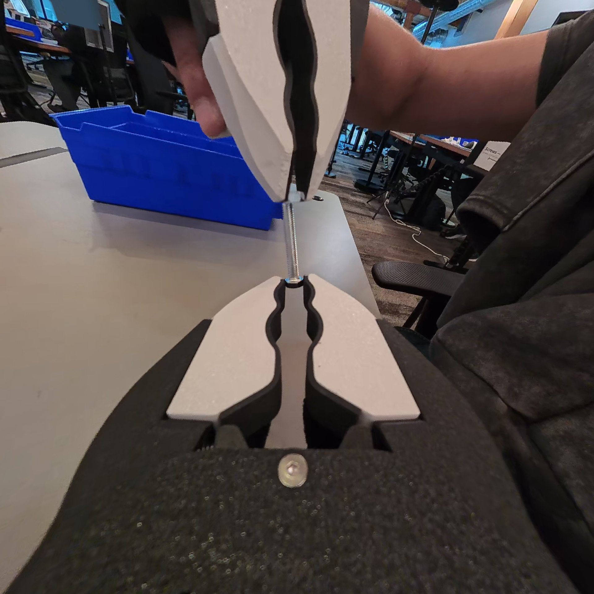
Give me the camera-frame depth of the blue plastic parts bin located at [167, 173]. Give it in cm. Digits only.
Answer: 34.3
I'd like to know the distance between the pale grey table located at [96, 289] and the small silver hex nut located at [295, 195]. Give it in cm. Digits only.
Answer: 23.7
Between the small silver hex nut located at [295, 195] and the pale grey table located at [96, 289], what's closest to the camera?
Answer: small silver hex nut
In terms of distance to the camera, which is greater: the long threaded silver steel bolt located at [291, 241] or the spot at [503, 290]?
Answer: spot at [503, 290]
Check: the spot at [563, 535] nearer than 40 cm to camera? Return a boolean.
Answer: true
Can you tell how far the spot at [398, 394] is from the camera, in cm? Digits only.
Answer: 6.8
